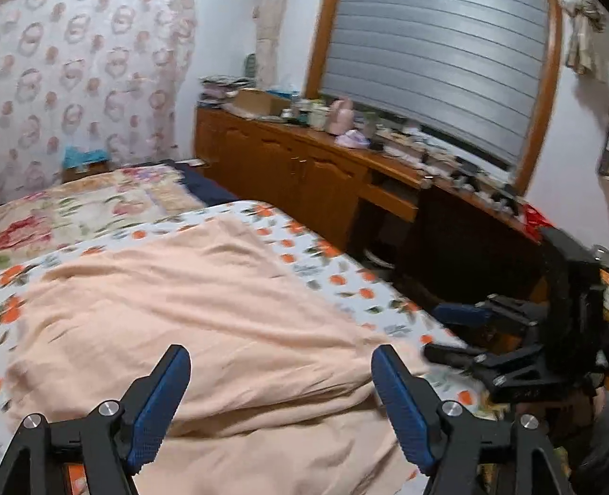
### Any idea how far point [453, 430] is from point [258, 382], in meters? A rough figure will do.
Roughly 0.19 meters.

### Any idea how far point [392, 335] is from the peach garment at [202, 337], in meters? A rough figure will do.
Roughly 0.21 meters.

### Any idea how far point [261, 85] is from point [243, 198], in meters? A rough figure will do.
Roughly 0.89 meters.

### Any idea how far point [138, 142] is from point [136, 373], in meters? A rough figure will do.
Roughly 1.99 meters.

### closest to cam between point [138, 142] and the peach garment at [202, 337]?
the peach garment at [202, 337]

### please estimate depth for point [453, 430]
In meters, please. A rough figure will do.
It's 0.06 meters away.

